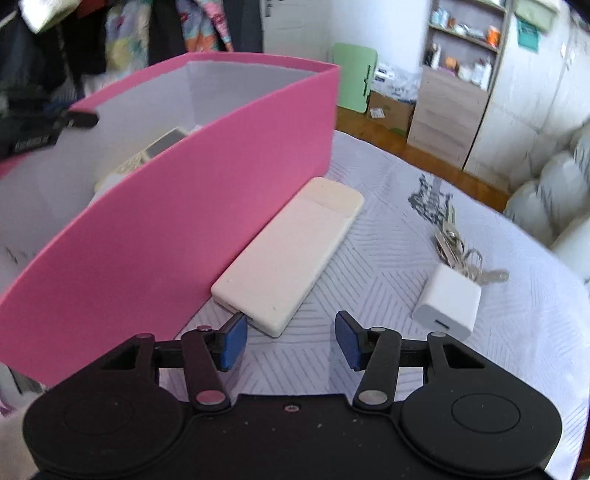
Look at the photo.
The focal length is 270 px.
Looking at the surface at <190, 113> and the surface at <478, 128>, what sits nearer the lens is the surface at <190, 113>.
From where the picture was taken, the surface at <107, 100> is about 19.9 centimeters away.
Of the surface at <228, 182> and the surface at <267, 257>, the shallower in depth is the surface at <228, 182>.
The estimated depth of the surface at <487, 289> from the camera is 18.8 centimeters.
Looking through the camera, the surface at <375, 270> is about 20.0 centimeters away.
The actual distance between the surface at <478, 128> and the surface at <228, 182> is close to 184.7 centimeters.
